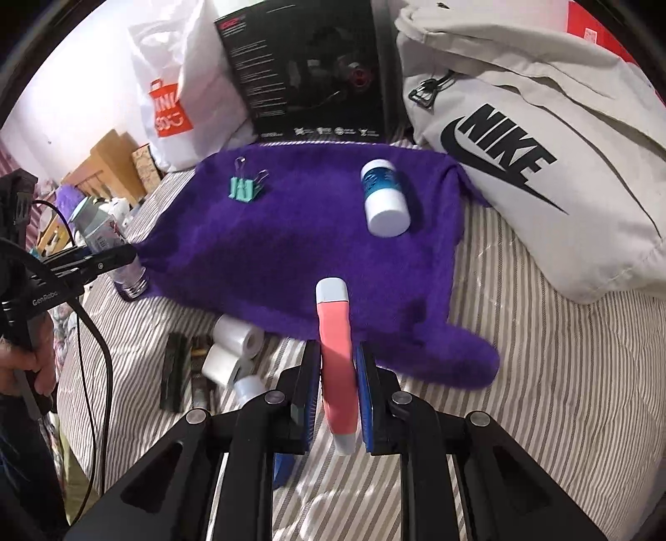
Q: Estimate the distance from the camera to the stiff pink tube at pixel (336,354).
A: 4.5 inches
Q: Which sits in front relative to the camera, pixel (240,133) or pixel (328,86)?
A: pixel (328,86)
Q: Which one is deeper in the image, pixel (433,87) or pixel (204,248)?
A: pixel (204,248)
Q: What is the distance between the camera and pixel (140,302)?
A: 10.0 inches
